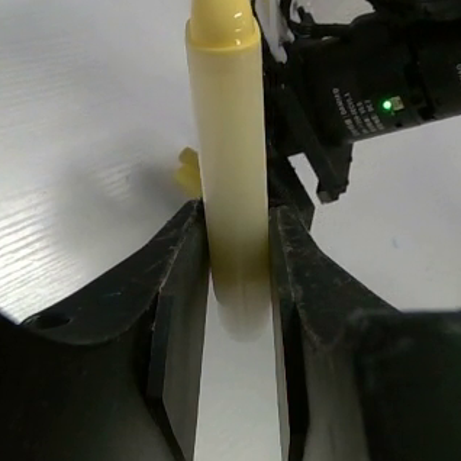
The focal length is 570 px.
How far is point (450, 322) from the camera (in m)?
0.034
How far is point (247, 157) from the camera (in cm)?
11.8
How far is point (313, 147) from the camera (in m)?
0.279
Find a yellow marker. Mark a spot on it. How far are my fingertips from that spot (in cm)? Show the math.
Where the fingertips would meet: pixel (239, 214), depth ~ 14.9 cm
Yellow marker: pixel (223, 35), depth ~ 10.4 cm
Forward = object depth - fingertip depth = 10.4 - 14.9 = -4.5 cm
Right of the fingertips ~ -0.1 cm
Down from the fingertips ~ -3.8 cm
Distance = sqrt(forward**2 + right**2 + down**2) = sqrt((-4.5)**2 + (-0.1)**2 + (-3.8)**2) = 5.9 cm
